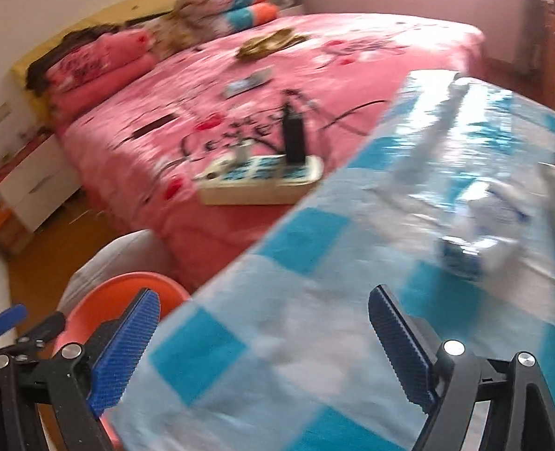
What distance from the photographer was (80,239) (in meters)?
1.210

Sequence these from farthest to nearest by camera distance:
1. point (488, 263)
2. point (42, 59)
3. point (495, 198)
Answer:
point (42, 59) → point (495, 198) → point (488, 263)

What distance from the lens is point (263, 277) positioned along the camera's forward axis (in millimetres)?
194

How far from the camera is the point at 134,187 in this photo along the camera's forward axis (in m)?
0.566

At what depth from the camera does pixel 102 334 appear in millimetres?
76

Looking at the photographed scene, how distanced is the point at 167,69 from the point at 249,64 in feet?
2.085

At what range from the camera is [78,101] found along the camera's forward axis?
3.713ft

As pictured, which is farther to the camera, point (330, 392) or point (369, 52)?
point (369, 52)

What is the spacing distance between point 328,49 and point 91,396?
3.439 feet

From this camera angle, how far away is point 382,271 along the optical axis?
0.179 metres

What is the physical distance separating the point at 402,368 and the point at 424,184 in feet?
0.593

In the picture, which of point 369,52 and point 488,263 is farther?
point 369,52

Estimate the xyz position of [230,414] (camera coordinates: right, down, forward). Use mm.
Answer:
(-25, 108, 137)

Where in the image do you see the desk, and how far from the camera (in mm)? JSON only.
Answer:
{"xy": [311, 346], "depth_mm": 157}

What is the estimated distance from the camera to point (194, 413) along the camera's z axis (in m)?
0.139

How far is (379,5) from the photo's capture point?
195.2 centimetres

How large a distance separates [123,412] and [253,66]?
3.303 feet

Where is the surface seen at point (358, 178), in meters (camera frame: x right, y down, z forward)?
(0.067, -0.038, 0.229)
